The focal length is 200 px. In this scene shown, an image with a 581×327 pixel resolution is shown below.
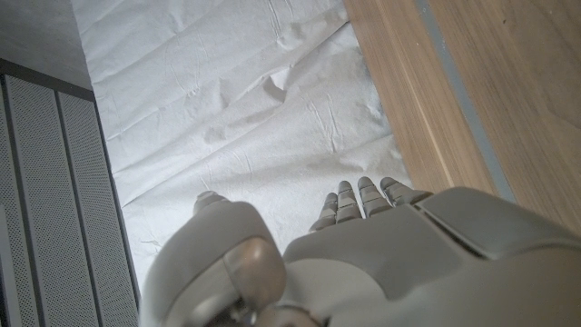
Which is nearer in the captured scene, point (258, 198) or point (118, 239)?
point (258, 198)

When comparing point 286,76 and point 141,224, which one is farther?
point 141,224

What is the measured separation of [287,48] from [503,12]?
510 millimetres

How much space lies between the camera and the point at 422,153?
37.1cm

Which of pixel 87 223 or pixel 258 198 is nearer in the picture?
pixel 258 198

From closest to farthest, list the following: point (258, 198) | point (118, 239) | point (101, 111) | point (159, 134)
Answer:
point (258, 198), point (159, 134), point (101, 111), point (118, 239)

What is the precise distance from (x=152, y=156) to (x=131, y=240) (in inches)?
10.23

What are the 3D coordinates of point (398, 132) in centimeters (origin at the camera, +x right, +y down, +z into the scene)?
(24.2, -8.6, 45.7)

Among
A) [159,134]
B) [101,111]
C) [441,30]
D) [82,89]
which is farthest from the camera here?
[82,89]

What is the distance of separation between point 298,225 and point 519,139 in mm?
439

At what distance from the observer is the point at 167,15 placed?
0.672 m

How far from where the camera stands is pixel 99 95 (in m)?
0.721

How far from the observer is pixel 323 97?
557mm

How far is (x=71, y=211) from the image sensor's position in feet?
3.630

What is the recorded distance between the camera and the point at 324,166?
539 millimetres

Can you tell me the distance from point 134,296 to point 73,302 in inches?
11.87

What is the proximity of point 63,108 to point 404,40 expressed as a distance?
1.835 metres

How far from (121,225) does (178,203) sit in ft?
3.458

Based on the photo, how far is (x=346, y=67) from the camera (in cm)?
54.5

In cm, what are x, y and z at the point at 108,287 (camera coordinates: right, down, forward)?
(-104.3, 59.7, 114.8)

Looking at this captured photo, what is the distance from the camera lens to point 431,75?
0.272 m

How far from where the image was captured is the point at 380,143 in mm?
513

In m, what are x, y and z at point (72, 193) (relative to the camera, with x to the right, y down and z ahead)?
(-1.238, 0.101, 1.137)
